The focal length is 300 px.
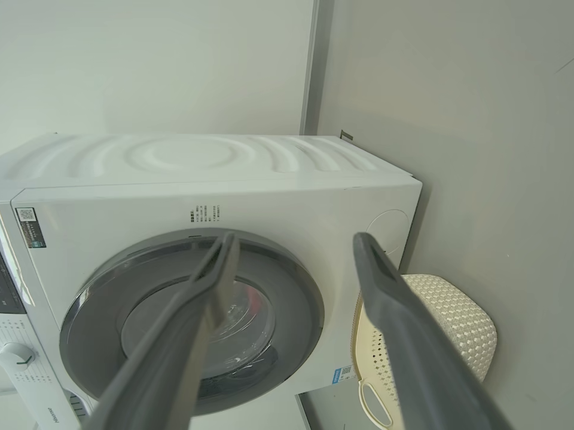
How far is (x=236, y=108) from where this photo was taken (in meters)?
0.963

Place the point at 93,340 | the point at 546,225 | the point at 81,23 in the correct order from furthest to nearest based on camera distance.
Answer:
1. the point at 81,23
2. the point at 93,340
3. the point at 546,225

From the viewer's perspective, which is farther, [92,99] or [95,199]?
[92,99]

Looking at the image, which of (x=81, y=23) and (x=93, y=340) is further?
(x=81, y=23)

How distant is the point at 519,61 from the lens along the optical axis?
16.44 inches

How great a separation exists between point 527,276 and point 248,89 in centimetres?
85.8

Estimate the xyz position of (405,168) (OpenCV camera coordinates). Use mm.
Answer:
(261, -104, 661)

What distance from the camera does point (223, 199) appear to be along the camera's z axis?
0.464m

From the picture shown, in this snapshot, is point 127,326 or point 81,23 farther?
point 81,23

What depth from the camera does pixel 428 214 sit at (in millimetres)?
598

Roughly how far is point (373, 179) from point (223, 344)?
50.5 cm

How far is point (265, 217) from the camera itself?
497mm

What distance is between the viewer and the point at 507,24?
0.430 m

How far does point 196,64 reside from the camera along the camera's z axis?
87.5cm

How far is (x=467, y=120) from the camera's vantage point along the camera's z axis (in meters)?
0.504

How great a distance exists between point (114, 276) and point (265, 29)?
0.803 meters

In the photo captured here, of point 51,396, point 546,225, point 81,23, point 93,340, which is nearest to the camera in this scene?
point 546,225

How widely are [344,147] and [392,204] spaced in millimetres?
265

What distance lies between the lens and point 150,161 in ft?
1.854

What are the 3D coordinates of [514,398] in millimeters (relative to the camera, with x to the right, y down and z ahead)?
(349, 280, 422)

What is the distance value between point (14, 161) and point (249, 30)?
2.240ft

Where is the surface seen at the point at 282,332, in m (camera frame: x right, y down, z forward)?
(-0.010, 0.248, 0.611)

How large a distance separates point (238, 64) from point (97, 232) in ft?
2.263
